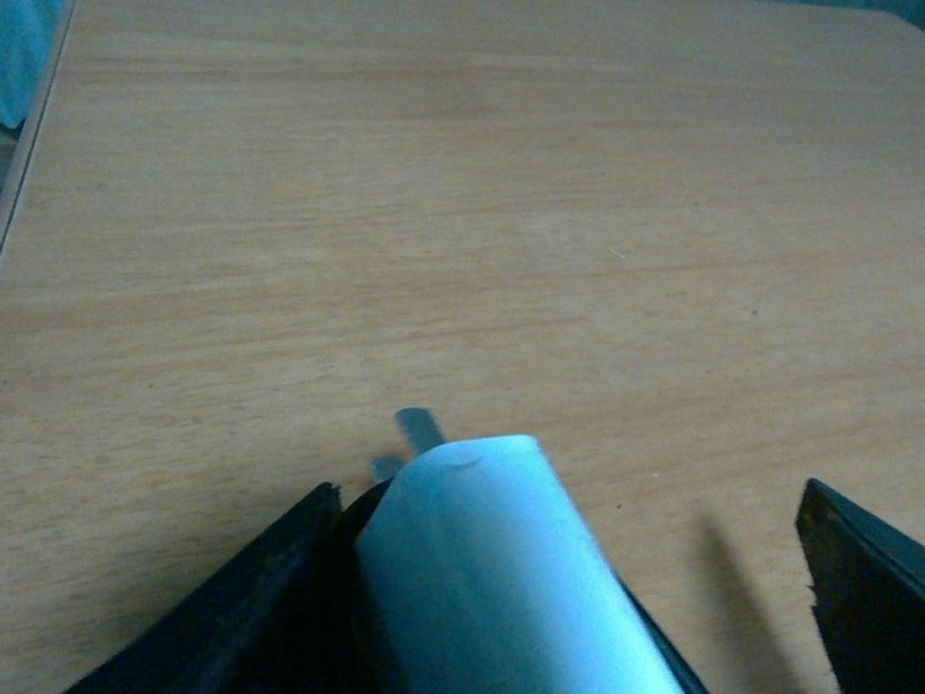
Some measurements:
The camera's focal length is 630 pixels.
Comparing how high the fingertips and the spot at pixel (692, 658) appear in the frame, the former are higher.
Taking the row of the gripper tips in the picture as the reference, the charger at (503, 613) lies below it.
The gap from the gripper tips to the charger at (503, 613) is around 3.3 centimeters.
